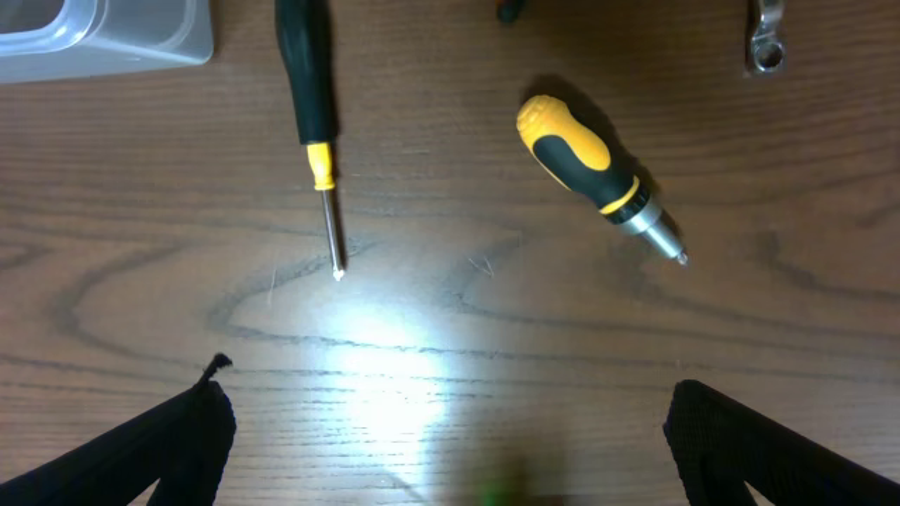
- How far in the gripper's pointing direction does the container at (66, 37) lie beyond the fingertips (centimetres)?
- 8.9 centimetres.
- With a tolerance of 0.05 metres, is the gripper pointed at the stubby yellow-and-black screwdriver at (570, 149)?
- No.
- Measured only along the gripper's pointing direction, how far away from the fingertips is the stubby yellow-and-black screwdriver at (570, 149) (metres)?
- 0.139 metres.
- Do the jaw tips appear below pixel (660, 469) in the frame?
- No.
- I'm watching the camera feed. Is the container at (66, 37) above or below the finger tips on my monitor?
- Above.
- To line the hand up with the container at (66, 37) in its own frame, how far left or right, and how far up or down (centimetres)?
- 12.3 centimetres to the left, then 7.3 centimetres up.
